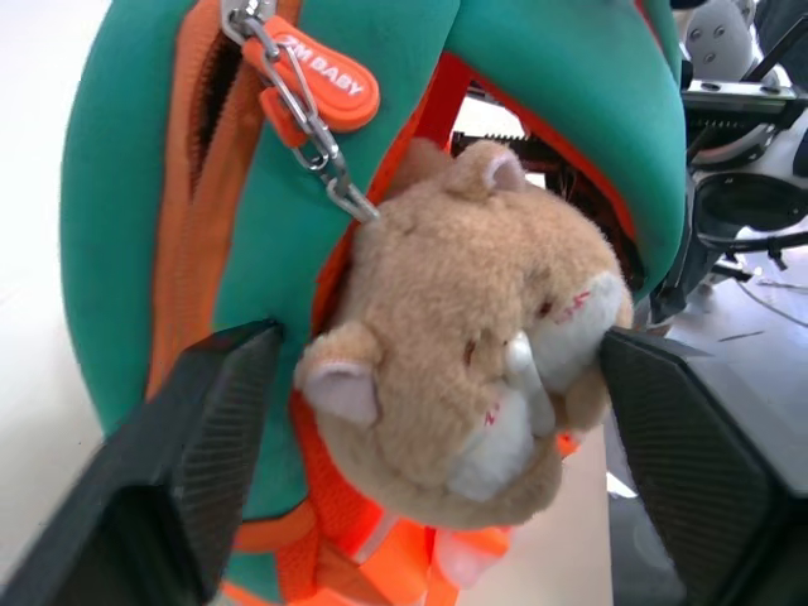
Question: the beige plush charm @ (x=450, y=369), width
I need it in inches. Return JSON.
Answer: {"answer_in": 2.4}

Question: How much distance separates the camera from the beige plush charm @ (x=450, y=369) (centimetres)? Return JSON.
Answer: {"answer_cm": 8.9}

